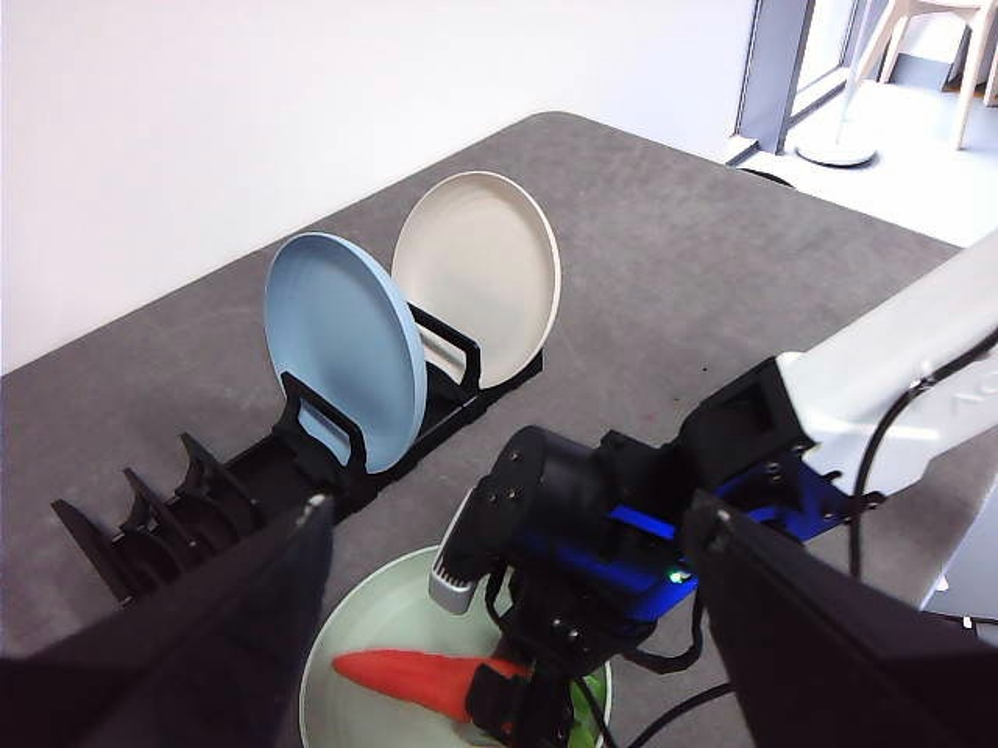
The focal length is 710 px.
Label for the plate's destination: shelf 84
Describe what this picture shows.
A robot arm reaches over a pale green dish holding a carrot on a grey table, beside a black rack with a blue plate and a cream plate standing in it.
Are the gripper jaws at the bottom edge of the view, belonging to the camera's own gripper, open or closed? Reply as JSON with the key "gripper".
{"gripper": "open"}
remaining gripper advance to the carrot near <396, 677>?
The carrot near <396, 677> is 255 mm ahead.
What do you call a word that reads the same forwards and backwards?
It is called a palindrome.
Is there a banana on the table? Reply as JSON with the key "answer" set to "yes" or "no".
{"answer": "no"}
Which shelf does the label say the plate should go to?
Shelf 84
